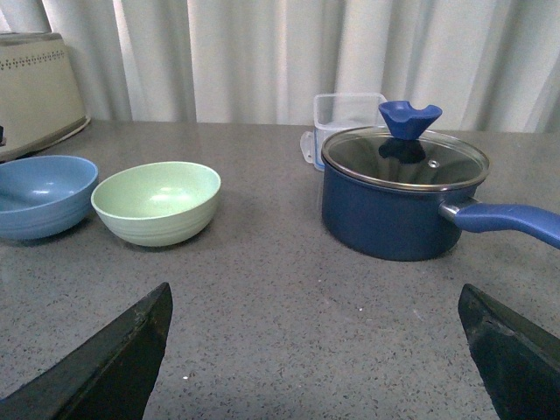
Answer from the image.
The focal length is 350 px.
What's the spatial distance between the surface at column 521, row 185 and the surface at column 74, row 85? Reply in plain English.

They're about 33.1 in apart.

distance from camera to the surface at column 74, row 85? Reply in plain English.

Looks like 28.2 in.

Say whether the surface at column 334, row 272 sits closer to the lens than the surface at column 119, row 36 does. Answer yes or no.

yes

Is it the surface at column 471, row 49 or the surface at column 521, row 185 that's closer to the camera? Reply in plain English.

Closer: the surface at column 521, row 185

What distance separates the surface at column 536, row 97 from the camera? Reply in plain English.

Somewhere near 27.1 in.

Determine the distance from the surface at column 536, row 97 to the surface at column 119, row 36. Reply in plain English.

Somewhere around 33.4 in.

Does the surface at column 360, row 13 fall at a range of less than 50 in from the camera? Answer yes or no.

yes

